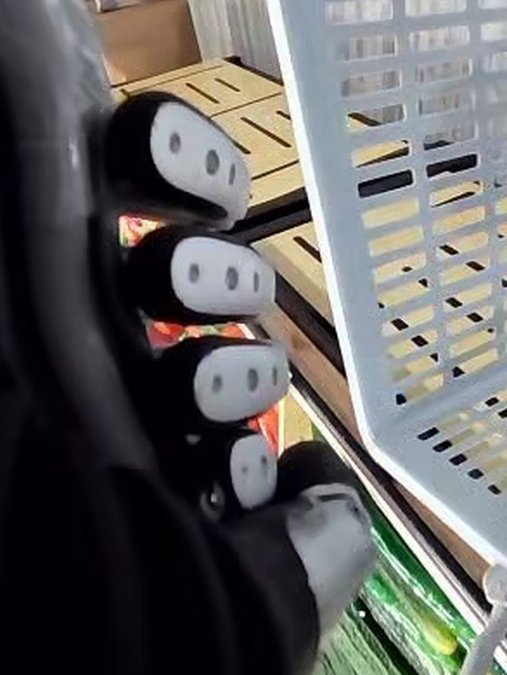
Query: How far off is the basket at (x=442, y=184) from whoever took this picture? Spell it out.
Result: Ten inches
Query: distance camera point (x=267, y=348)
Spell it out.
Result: Four inches
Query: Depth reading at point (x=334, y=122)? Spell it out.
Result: Eleven inches
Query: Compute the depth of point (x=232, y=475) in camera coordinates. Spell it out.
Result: Three inches
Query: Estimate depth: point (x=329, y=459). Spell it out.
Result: Four inches
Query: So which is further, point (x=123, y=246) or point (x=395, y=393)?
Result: Point (x=395, y=393)
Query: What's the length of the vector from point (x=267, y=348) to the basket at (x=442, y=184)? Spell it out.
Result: Eight inches
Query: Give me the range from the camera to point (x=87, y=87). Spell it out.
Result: Three inches
